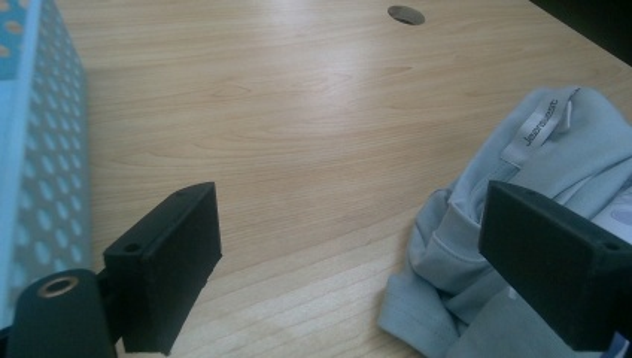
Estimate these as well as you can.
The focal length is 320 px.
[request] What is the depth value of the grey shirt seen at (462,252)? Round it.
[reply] Approximately 16 cm.
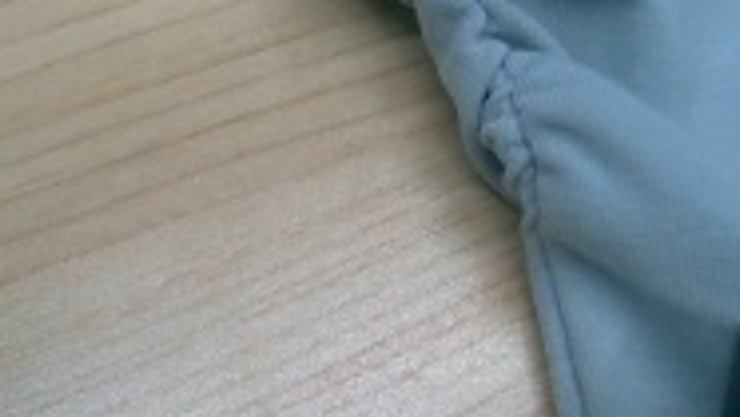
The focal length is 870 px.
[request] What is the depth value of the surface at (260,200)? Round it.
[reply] Approximately 12 cm.
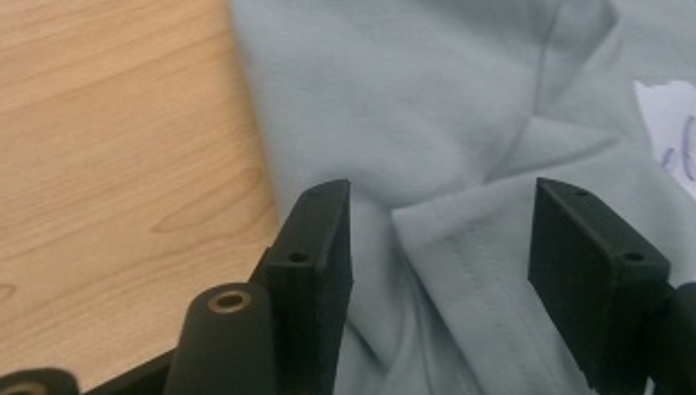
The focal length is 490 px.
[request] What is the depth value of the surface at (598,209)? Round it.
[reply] Approximately 9 cm.
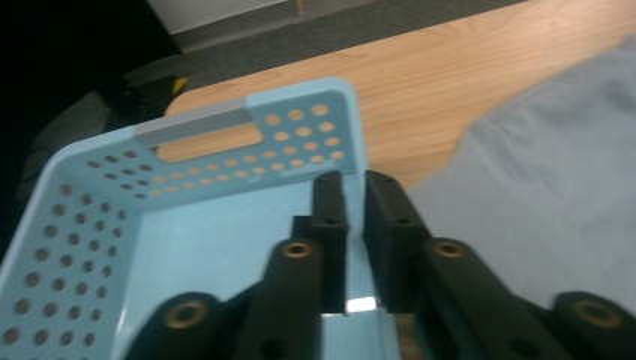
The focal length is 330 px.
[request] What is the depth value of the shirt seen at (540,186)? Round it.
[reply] Approximately 21 cm.
